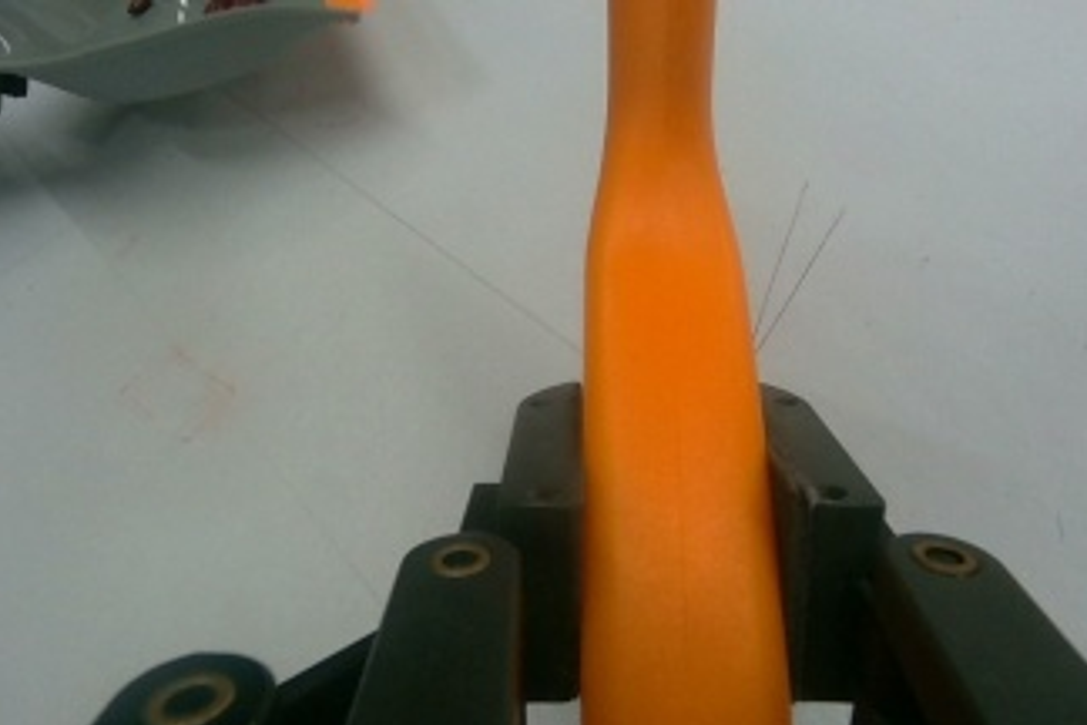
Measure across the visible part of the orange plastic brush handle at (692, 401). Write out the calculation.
Physical span ≈ 2.1 cm
Edge pixels: (587, 405), (754, 400)
Span in the image = √((754 − 587)² + (405 − 400)²) = 167 px
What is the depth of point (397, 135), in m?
0.307
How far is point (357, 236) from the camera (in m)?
0.277
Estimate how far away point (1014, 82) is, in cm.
25.4
